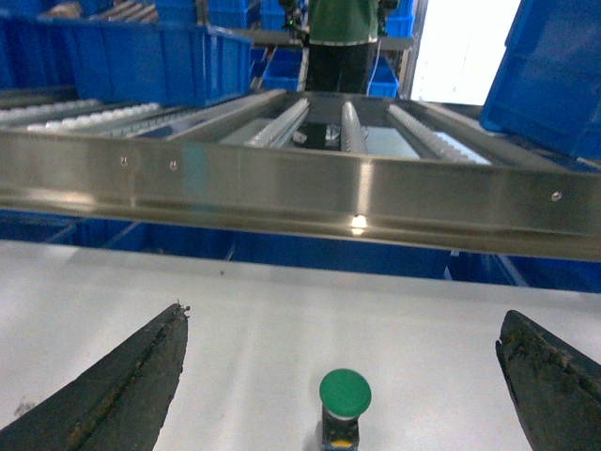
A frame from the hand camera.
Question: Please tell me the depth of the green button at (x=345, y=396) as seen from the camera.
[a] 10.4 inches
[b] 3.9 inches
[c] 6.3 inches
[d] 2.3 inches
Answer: [a]

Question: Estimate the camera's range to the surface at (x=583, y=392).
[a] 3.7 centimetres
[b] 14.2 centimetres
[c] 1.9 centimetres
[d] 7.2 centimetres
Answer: [d]

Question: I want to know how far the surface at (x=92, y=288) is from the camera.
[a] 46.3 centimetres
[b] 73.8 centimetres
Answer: [a]

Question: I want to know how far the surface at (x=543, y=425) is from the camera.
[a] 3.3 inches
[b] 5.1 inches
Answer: [a]

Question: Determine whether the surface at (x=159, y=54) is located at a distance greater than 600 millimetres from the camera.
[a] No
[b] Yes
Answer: [b]

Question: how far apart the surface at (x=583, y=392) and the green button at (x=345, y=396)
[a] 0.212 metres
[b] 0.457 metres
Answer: [a]

